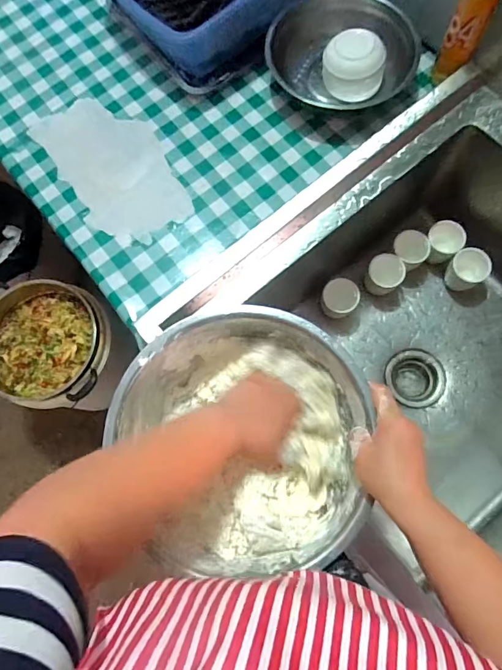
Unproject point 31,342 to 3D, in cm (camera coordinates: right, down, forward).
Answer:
(-55.7, 1.8, 110.5)

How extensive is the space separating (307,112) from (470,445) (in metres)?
0.67

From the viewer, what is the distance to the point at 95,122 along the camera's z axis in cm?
75.8

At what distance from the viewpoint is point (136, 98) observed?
2.537 ft

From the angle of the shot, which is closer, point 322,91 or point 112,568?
point 112,568

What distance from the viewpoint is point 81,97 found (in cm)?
77.9

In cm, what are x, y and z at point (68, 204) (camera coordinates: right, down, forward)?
(-29.8, -21.3, 71.2)

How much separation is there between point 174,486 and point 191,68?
0.73m

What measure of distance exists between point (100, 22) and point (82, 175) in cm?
34.4

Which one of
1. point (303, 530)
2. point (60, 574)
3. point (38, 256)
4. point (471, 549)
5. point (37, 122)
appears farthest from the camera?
point (38, 256)

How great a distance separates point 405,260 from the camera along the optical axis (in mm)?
824

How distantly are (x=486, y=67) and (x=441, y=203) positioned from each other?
244 mm

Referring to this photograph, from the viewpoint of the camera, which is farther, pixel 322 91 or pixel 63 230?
pixel 322 91

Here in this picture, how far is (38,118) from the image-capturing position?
0.77 meters

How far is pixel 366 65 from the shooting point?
2.341 feet

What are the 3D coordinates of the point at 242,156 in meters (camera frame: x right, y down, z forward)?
(-0.015, -0.299, 0.729)

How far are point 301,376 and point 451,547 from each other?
0.733 feet

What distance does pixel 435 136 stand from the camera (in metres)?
0.67

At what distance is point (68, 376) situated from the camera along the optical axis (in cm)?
108.0

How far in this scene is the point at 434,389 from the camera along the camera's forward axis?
32.69 inches

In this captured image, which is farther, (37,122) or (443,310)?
(443,310)

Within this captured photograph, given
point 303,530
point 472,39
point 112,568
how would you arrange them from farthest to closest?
point 472,39 → point 303,530 → point 112,568

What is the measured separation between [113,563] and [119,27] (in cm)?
91.5
